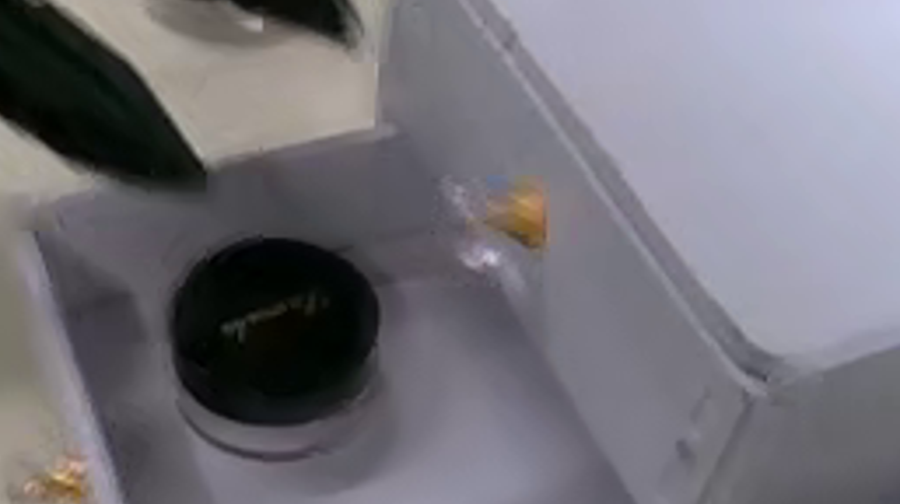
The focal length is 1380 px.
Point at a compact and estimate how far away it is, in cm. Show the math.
Location: (274, 323)
Edges: (274, 239), (274, 456)
Apparent span = 456 − 239 = 217 px
Actual span ≈ 5.4 cm
Depth = focal length × actual span ÷ apparent span = 1380 × 5.4 ÷ 217 = 34.3 cm
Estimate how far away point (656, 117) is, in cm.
27.1
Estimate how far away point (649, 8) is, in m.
0.293
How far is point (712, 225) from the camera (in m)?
0.252
